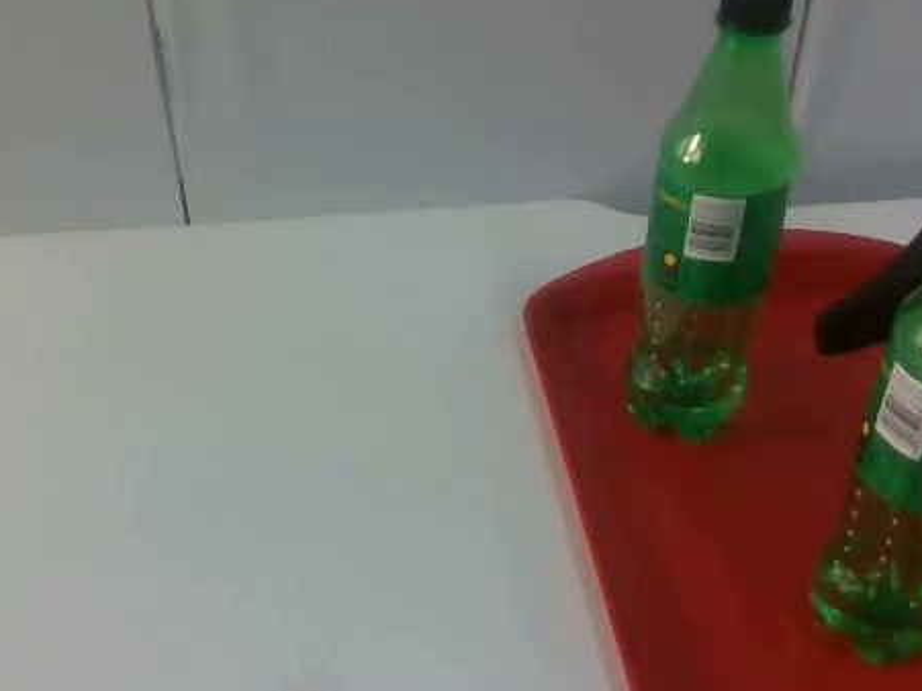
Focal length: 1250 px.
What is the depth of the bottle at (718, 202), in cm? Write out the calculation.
Real span ≈ 5.8 cm
Edges: (654, 187), (782, 218)
Apparent span = √((782 − 654)² + (218 − 187)²) = 132 px
Distance from the camera = focal length × real span / apparent span = 1250 × 5.8 / 132 = 54.9 cm
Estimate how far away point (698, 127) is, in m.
0.564
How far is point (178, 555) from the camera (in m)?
0.636
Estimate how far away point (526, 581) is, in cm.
60.5
